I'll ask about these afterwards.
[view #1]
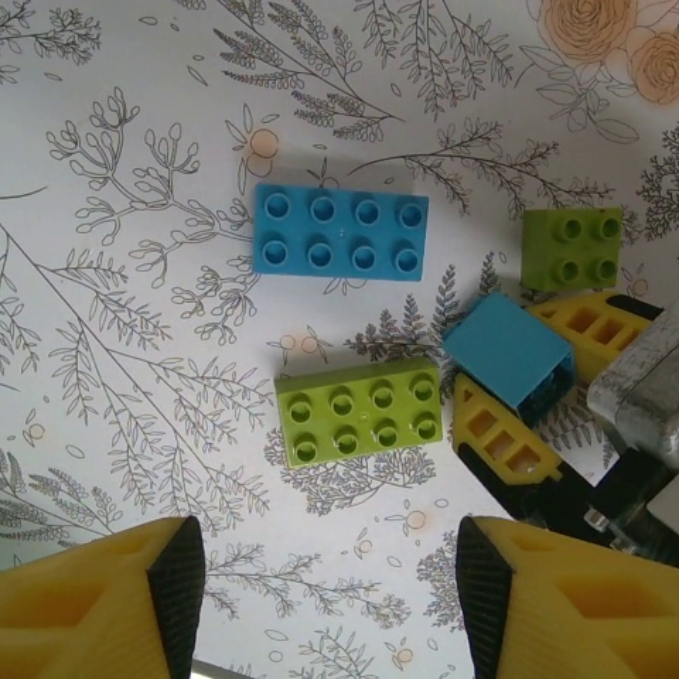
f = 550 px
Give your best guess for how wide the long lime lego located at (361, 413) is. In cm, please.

3 centimetres.

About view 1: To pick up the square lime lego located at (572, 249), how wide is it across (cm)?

4 centimetres.

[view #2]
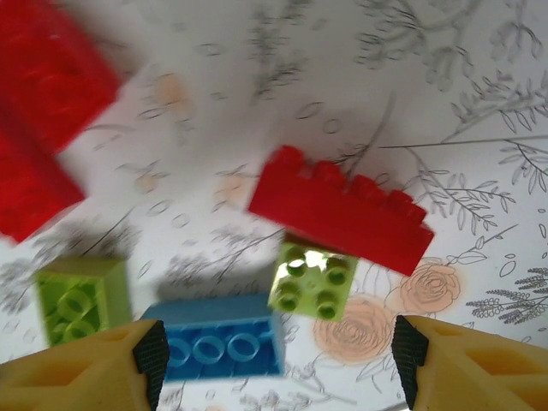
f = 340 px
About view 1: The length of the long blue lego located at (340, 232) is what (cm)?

6 centimetres.

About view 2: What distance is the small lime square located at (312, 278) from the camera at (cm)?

14 centimetres.

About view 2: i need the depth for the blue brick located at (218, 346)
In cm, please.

15 centimetres.

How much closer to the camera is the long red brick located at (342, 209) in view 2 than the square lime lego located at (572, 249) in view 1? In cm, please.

10 centimetres.

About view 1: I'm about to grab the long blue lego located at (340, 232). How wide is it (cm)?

3 centimetres.

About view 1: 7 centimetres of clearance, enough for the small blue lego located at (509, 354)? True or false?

True.

